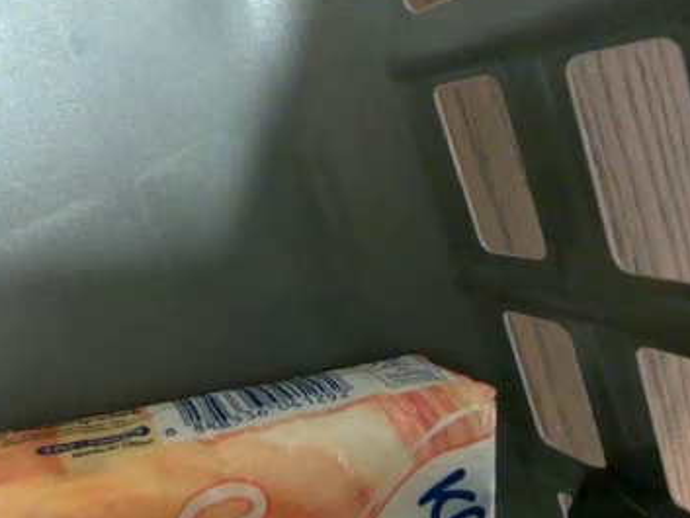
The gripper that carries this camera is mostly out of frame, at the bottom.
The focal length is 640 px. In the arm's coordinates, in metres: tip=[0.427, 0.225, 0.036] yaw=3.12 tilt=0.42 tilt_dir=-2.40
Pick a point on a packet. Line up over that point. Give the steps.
Packet: pixel (266, 505)
Where the gripper would land: (259, 502)
Error right in the picture ≈ -0.004 m
Error up in the picture ≈ 0.008 m
Picture right, in the arm's axes = (cos(yaw), sin(yaw)) = (cos(3.12), sin(3.12)) = (-1.000, 0.022)
Picture up, in the arm's axes = (-sin(yaw), cos(yaw)) = (-0.022, -1.000)
Move = error right × picture right + error up × picture up = -0.004 × (-1.000, 0.022) + 0.008 × (-0.022, -1.000) = (0.004, -0.008) m
New position = tip + move = (0.427, 0.225) + (0.004, -0.008) = (0.431, 0.217) m
Length of the move = √(0.004² + (-0.008)²) = 0.009 m
Lined up already (within 0.02 m)? 0.009 < 0.02, so yes
